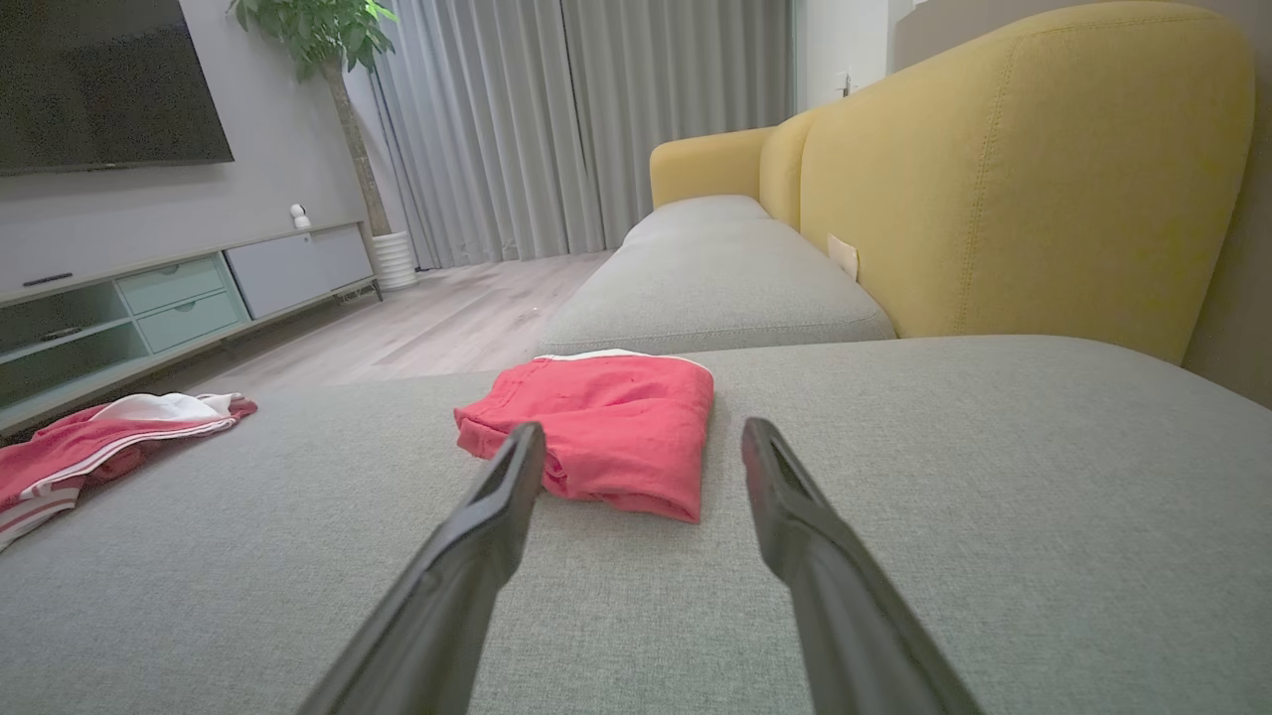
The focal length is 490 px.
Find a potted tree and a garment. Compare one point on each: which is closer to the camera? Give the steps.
Potted tree: at (329, 33), depth: about 281.8 cm
Garment: at (616, 400), depth: about 33.8 cm
Depths: 33.8 < 281.8
Closer to the camera: garment
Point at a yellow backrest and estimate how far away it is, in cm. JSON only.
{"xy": [1022, 172], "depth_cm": 51.5}
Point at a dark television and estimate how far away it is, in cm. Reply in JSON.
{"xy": [107, 107], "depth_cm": 184.5}
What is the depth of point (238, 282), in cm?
215.8
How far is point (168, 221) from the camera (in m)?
2.190
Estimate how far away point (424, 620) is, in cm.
6.4
